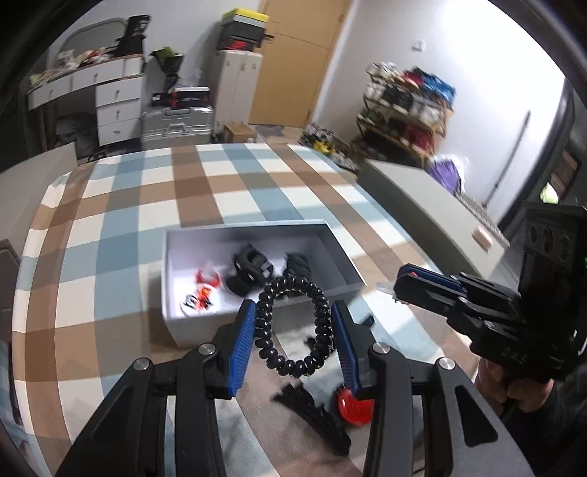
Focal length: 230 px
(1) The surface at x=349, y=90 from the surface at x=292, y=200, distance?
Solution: About 211.4 centimeters.
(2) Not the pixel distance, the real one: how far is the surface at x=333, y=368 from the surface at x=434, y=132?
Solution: About 151.0 centimeters.
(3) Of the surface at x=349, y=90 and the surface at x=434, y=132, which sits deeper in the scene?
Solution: The surface at x=349, y=90.
